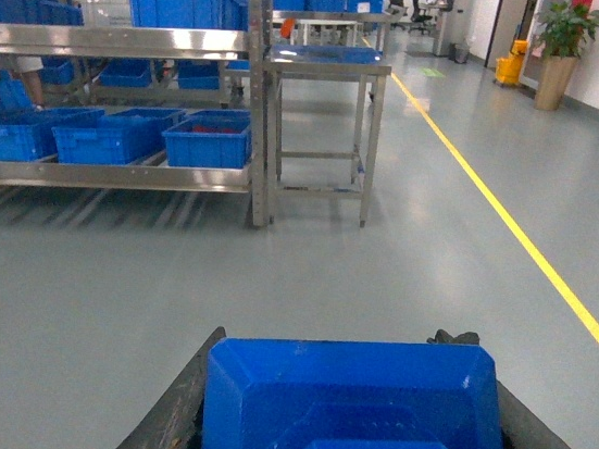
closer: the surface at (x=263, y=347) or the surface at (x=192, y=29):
The surface at (x=263, y=347)
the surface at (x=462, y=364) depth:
6.6 cm
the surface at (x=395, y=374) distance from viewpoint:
6.4 cm
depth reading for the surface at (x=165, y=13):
165.9 cm
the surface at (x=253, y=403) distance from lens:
6.0 cm
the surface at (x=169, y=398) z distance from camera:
7.1 cm
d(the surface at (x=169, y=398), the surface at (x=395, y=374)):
3.7 cm
